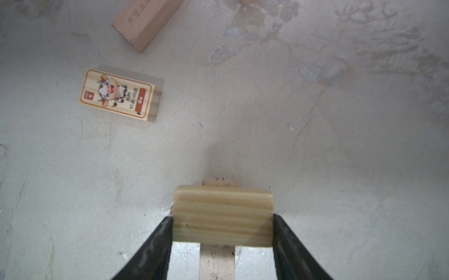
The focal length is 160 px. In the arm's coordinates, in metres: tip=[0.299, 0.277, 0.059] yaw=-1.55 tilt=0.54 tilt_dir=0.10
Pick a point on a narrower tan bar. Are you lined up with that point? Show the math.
Narrower tan bar: at (216, 263)
Going straight down, the gripper lands at: (220, 228)
Gap right in the picture ≈ -0.004 m
Gap up in the picture ≈ -0.029 m
Picture right, in the arm's axes = (cos(yaw), sin(yaw)) = (cos(-1.55), sin(-1.55)) = (0.021, -1.000)
Picture up, in the arm's axes = (-sin(yaw), cos(yaw)) = (1.000, 0.021)
Move = gap right · picture right + gap up · picture up = -0.004 · (0.021, -1.000) + (-0.029) · (1.000, 0.021) = (-0.029, 0.003) m
Goal = tip + move = (0.299, 0.277) + (-0.029, 0.003) = (0.270, 0.280) m
Distance to move = √((-0.029)² + 0.003²) = 0.029 m
Lined up (within 0.02 m)? 0.029 ≥ 0.02, so no
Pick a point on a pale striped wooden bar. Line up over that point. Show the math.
Pale striped wooden bar: at (222, 206)
Going straight down, the gripper lands at: (220, 228)
Gap right in the picture ≈ 0.001 m
Gap up in the picture ≈ 0.012 m
Picture right, in the arm's axes = (cos(yaw), sin(yaw)) = (cos(-1.55), sin(-1.55)) = (0.021, -1.000)
Picture up, in the arm's axes = (-sin(yaw), cos(yaw)) = (1.000, 0.021)
Move = gap right · picture right + gap up · picture up = 0.001 · (0.021, -1.000) + 0.012 · (1.000, 0.021) = (0.012, -0.001) m
Goal = tip + move = (0.299, 0.277) + (0.012, -0.001) = (0.311, 0.276) m
Distance to move = √(0.012² + (-0.001)²) = 0.012 m
Lined up before moving (within 0.02 m)? 0.012 < 0.02, so yes
